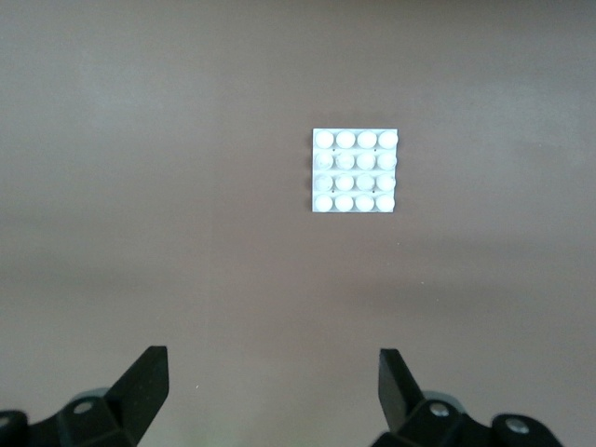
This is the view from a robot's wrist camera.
further back: the surface at (537, 385) or the surface at (388, 102): the surface at (537, 385)
the surface at (264, 291) depth (from camera): 593 mm
camera depth of the surface at (453, 159): 558 mm
nearest pick (the surface at (149, 399), the surface at (254, 182)): the surface at (149, 399)
depth at the surface at (294, 153): 554 mm
